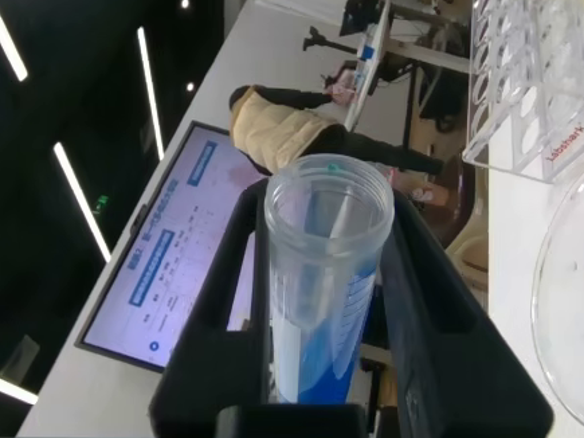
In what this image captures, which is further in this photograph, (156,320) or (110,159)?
(110,159)

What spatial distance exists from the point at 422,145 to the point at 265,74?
1.68m

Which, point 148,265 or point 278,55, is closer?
point 148,265

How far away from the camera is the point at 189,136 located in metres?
3.42

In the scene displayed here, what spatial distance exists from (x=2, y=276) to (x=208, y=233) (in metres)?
2.86

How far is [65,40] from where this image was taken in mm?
4392

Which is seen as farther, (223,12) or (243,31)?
(223,12)

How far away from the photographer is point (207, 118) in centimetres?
386.6

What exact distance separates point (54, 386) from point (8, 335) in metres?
2.49

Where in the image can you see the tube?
[317,325]

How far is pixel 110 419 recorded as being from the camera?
2704 mm

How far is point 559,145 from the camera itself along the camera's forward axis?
1.032 feet

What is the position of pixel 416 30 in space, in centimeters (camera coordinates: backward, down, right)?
(-404.9, -176.7, 116.6)

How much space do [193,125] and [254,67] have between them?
1.17 m

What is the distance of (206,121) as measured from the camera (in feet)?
12.62

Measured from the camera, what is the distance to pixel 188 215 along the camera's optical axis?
10.134ft

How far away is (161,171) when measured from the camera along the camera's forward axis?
325.7 centimetres

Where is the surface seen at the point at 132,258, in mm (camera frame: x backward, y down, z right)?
(-2864, 263, -1065)
